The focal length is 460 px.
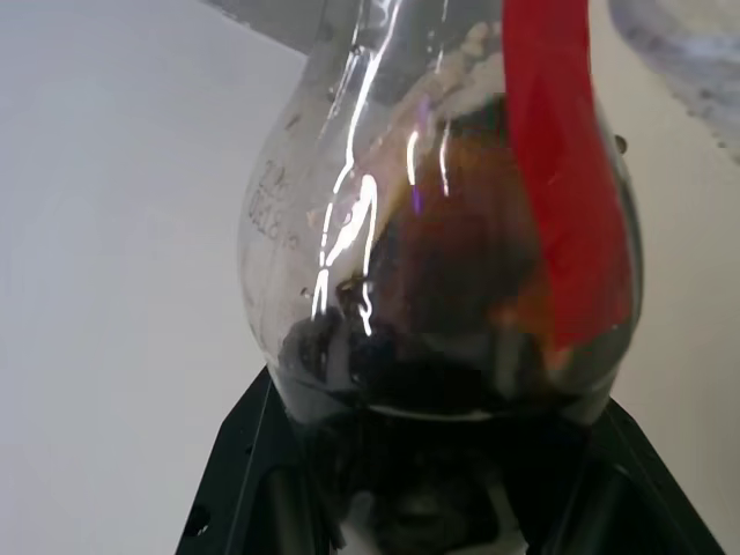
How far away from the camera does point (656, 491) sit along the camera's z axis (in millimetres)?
64

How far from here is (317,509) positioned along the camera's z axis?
6.9 centimetres

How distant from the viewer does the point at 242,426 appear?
0.07 m

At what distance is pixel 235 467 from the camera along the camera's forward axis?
0.209 ft

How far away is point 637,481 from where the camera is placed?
0.208 ft

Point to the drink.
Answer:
(451, 301)

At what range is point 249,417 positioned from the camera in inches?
2.74
